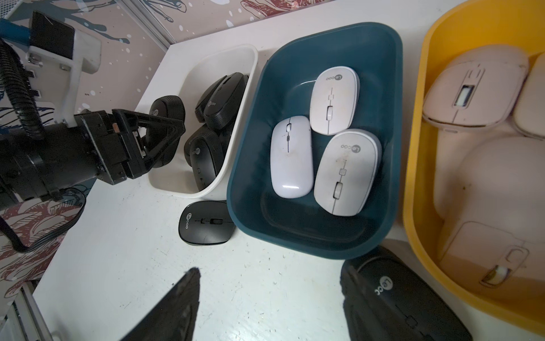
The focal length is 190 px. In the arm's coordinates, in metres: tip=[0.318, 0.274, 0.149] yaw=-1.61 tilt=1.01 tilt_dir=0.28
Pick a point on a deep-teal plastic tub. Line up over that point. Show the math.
Deep-teal plastic tub: at (292, 223)
Going straight down, the gripper lands at: (327, 275)
Gap right in the picture ≈ -0.034 m
Gap up in the picture ≈ 0.054 m
Picture right, in the arm's axes = (cos(yaw), sin(yaw)) = (cos(-1.61), sin(-1.61)) = (-0.039, -0.999)
Picture up, in the arm's axes = (-sin(yaw), cos(yaw)) = (0.999, -0.039)
Move = gap right × picture right + gap up × picture up = -0.034 × (-0.039, -0.999) + 0.054 × (0.999, -0.039) = (0.055, 0.032) m
Goal = tip + move = (0.318, 0.274) + (0.055, 0.032) = (0.373, 0.306) m
Length of the move = √(0.055² + 0.032²) = 0.064 m
Already lined up (within 0.02 m)? 0.064 ≥ 0.02, so no
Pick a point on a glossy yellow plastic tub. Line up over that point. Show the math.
Glossy yellow plastic tub: at (481, 23)
Going straight down, the gripper lands at: (327, 275)
Gap right in the picture ≈ 0.179 m
Gap up in the picture ≈ 0.201 m
Picture right, in the arm's axes = (cos(yaw), sin(yaw)) = (cos(-1.61), sin(-1.61)) = (-0.039, -0.999)
Picture up, in the arm's axes = (-sin(yaw), cos(yaw)) = (0.999, -0.039)
Move = gap right × picture right + gap up × picture up = 0.179 × (-0.039, -0.999) + 0.201 × (0.999, -0.039) = (0.194, -0.187) m
Goal = tip + move = (0.318, 0.274) + (0.194, -0.187) = (0.512, 0.087) m
Length of the move = √(0.194² + (-0.187)²) = 0.269 m
Already lined up (within 0.02 m)? 0.269 ≥ 0.02, so no
